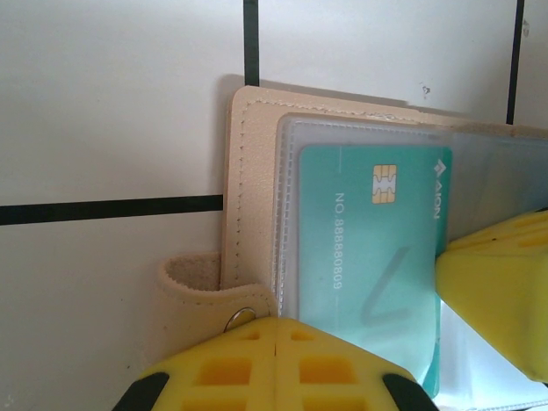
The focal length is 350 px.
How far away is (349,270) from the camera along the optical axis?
0.098 m

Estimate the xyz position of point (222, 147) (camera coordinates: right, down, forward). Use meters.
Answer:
(-0.013, -0.014, 0.086)

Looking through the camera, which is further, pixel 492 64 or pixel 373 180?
pixel 492 64

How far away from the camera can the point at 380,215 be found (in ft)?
0.327

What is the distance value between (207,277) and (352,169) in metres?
0.048

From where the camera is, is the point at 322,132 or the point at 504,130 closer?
the point at 322,132

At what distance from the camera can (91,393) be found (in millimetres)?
81

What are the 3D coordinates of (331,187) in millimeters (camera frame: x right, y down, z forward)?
(15, -5, 93)

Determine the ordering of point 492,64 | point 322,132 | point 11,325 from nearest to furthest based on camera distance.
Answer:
point 11,325
point 322,132
point 492,64

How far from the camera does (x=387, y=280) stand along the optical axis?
0.104 m

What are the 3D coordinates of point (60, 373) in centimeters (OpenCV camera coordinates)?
(-4.9, 3.9, 7.8)

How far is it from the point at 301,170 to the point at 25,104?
2.45 inches

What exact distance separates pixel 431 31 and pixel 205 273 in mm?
99

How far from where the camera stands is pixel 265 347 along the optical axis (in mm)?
74

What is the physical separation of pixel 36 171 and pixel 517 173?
0.482 feet

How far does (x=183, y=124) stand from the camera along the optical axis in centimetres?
8.2

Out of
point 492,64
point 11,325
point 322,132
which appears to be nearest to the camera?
point 11,325

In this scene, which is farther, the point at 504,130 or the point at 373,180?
the point at 504,130

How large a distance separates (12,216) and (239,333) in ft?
0.179

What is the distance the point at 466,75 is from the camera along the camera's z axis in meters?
0.116

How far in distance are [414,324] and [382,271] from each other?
24 millimetres

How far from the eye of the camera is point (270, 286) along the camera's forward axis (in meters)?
0.090

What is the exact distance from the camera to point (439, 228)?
0.110m
